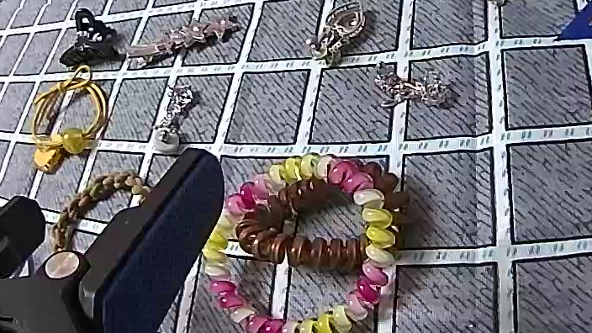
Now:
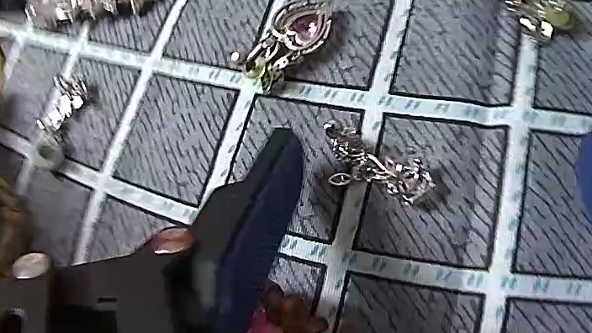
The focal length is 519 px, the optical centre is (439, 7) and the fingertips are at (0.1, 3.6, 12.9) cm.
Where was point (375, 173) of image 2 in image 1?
[410, 95]
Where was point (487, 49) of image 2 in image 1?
[467, 14]
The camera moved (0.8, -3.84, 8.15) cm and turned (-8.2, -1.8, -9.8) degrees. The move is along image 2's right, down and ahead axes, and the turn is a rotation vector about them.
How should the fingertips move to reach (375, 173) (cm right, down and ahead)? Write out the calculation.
In image 1: (410, 95)
Lens distortion: small
Without the rotation = (410, 95) rotated by (8.2, 1.8, 9.8) degrees = (419, 15)
Disparity in y = 15 - 173 = -158 px
Pixels from centre = 15 - 7 = 8 px
Depth = (focal length * move down - pixels from centre * move ahead) / disparity = (519 * (-3.84) - 8 * 8.15) / (-158) = (-1992.96 - 65.2) / (-158) = -2058.16 / (-158) = 13.0 cm
Right of the camera: about -1.7 cm
Down from the camera: about 4.3 cm
Offset = (right, down, depth) - fingertips = (-1.7, 4.3, 13.0) - (0.1, 3.6, 12.9) = (-1.8, 0.7, 0.1) cm
Is that point where the fingertips would close? yes
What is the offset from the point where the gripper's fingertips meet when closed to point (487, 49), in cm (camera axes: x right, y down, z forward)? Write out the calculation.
In image 1: (467, 14)
Lens distortion: small
Without the rotation = (467, 14) rotated by (8.2, 1.8, 9.8) degrees = (488, -54)
Disparity in y = -54 - 49 = -103 px
Pixels from centre = -54 - 7 = -61 px
Depth = (focal length * move down - pixels from centre * move ahead) / disparity = (519 * (-3.84) - (-61) * 8.15) / (-103) = (-1992.96 - (-497.15)) / (-103) = -1495.81 / (-103) = 14.5 cm
Right of the camera = (x - centre x) * depth / focal length = (487 - 439) * 14.5 / 519 = 1.3 cm
Down from the camera = (y - centre y) * depth / focal length = (49 - 7) * 14.5 / 519 = 1.2 cm
Offset = (right, down, depth) - fingertips = (1.3, 1.2, 14.5) - (0.1, 3.6, 12.9) = (1.2, -2.4, 1.6) cm
Is that point where the fingertips would close? no
